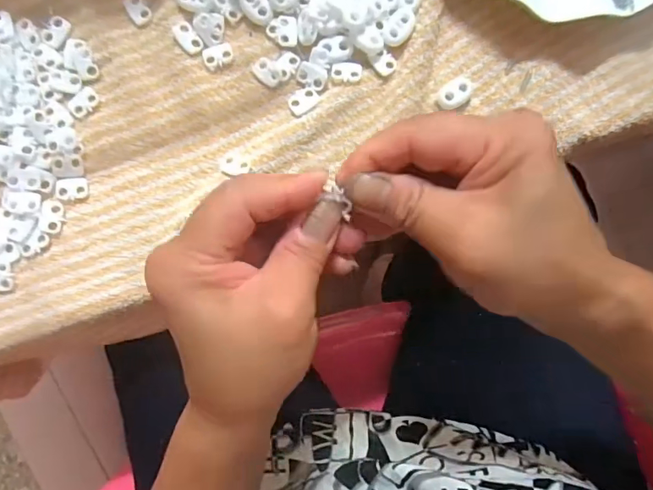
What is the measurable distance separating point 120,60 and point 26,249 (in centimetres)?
12.7

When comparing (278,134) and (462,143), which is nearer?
(462,143)

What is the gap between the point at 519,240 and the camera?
0.17 m

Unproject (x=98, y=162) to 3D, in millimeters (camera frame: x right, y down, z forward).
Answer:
(-138, -49, 287)

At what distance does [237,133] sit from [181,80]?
0.149 feet

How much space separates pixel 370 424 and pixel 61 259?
0.23m

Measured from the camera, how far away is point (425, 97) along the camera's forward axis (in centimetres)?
29.7

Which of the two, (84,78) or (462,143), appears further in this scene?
(84,78)

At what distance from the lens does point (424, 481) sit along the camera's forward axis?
228 millimetres

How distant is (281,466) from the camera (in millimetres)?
323

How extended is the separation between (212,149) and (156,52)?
68 millimetres

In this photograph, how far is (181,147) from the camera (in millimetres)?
290

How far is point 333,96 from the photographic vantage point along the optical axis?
29.7 cm

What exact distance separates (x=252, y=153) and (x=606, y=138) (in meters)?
0.22

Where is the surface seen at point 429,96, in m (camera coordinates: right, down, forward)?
(0.063, -0.091, 0.299)

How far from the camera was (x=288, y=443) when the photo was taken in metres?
0.33

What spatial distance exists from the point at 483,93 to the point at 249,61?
0.480ft

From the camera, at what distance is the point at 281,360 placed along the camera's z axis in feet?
0.60

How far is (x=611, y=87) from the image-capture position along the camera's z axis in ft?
1.00

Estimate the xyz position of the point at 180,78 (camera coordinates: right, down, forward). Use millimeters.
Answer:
(-89, -100, 291)

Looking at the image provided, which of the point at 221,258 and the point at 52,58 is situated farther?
the point at 52,58
